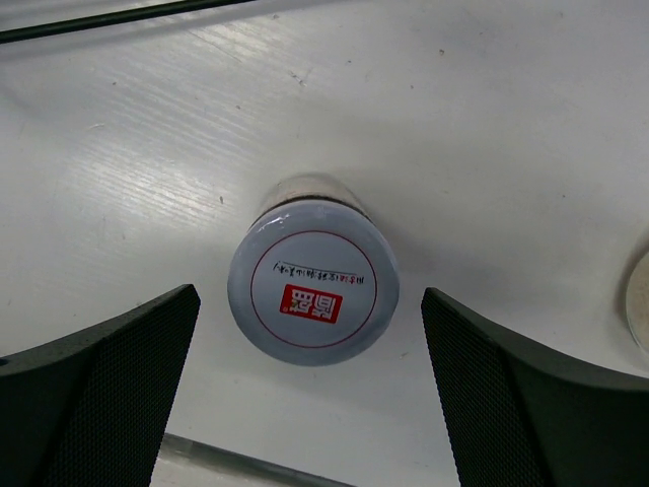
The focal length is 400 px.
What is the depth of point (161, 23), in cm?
19.7
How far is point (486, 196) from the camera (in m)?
0.226
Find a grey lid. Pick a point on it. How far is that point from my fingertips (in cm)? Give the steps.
Where the fingertips would meet: pixel (307, 293), depth: about 14.9 cm
Grey lid: pixel (314, 278), depth: about 13.6 cm
Forward = object depth - fingertip depth = 13.6 - 14.9 = -1.3 cm
Right of the fingertips: about 0.3 cm
Down from the fingertips: about -0.7 cm
Distance = sqrt(forward^2 + right^2 + down^2) = sqrt((-1.3)^2 + 0.3^2 + (-0.7)^2) = 1.5 cm
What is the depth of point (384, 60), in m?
0.205
